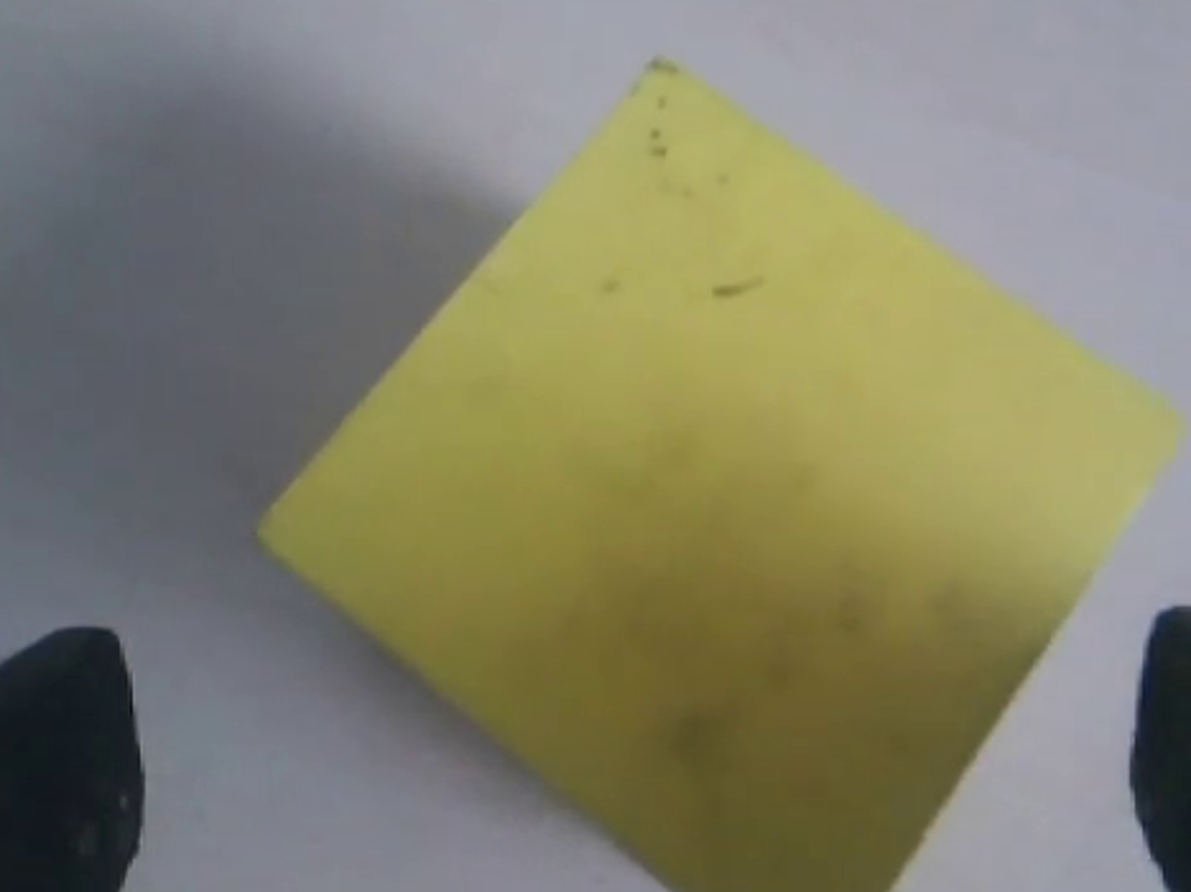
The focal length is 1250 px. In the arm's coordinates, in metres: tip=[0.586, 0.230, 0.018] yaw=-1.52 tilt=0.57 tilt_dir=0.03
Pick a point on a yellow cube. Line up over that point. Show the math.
Yellow cube: pixel (728, 500)
Spot straight below the gripper: (636, 713)
Error right in the image ~ 0.007 m
Error up in the image ~ 0.019 m
Image right, in the arm's axes = (cos(yaw), sin(yaw)) = (cos(-1.52), sin(-1.52)) = (0.051, -0.999)
Image up, in the arm's axes = (-sin(yaw), cos(yaw)) = (0.999, 0.051)
Move = error right * image right + error up * image up = 0.007 * (0.051, -0.999) + 0.019 * (0.999, 0.051) = (0.019, -0.006) m
Goal = tip + move = (0.586, 0.230) + (0.019, -0.006) = (0.605, 0.224) m
Length of the move = sqrt(0.019**2 + (-0.006)**2) = 0.01992 m
Lined up before the move (within 0.02 m)? 0.01992 < 0.02, so yes
